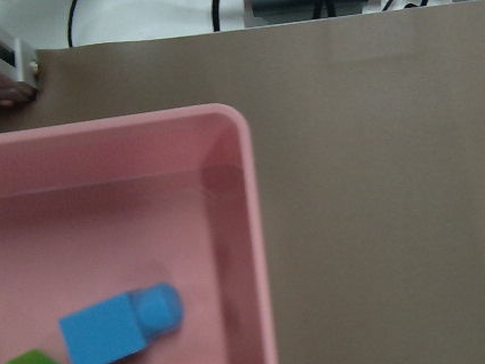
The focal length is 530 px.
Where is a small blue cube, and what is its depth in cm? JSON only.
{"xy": [116, 327], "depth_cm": 27.8}
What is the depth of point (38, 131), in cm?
21.9
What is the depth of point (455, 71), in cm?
33.4
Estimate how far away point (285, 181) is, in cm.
32.3
